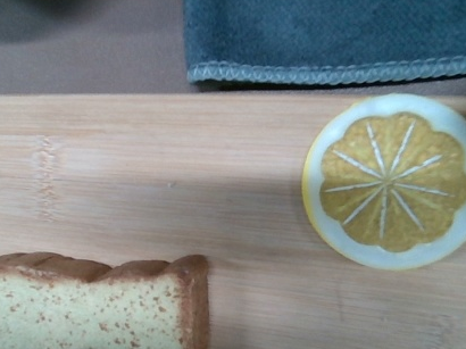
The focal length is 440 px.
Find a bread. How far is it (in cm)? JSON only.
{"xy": [0, 321], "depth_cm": 18.9}
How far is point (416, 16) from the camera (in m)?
0.15
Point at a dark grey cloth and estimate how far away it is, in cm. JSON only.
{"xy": [275, 16], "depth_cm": 16.0}
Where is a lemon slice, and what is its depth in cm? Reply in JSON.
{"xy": [399, 177], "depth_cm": 14.5}
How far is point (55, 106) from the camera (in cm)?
18.3
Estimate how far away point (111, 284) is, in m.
0.17
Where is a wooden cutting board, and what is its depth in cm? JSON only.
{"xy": [110, 179], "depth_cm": 18.1}
